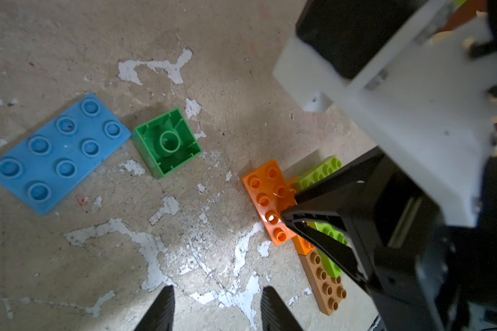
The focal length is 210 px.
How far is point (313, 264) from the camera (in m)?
0.196
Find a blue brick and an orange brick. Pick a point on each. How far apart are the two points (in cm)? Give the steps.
Blue brick: at (51, 162), depth ≈ 11.0 cm
Orange brick: at (328, 289), depth ≈ 20.5 cm
Gap in the image plane ≈ 22.6 cm
Depth gap = 20.5 - 11.0 = 9.5 cm
Straight-line distance = √(gap in the image plane² + depth gap²) = √(22.6² + 9.5²) = 24.5 cm
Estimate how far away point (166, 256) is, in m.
0.144
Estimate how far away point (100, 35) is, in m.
0.137
